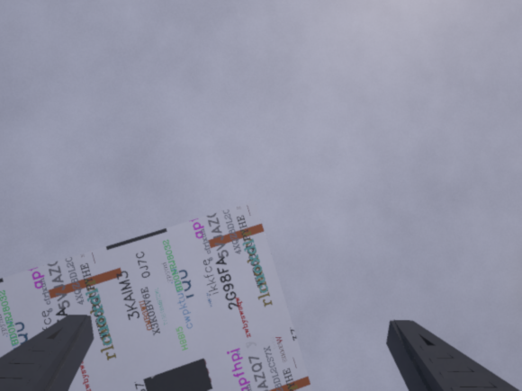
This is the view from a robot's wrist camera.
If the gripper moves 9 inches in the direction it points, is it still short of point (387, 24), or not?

No

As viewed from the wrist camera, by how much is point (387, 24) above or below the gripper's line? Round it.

Up: 3 inches

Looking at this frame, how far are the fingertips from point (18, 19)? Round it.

8 inches

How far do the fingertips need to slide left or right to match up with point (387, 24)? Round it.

Right: 3 inches

